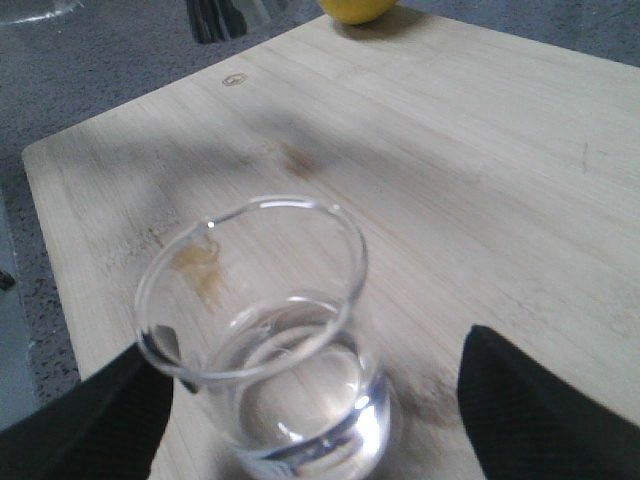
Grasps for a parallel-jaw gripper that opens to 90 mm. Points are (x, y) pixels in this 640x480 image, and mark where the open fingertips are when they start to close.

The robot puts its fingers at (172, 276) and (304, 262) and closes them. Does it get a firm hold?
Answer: Yes

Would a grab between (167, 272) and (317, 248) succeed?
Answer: Yes

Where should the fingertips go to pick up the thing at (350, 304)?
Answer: [[115, 356], [322, 243]]

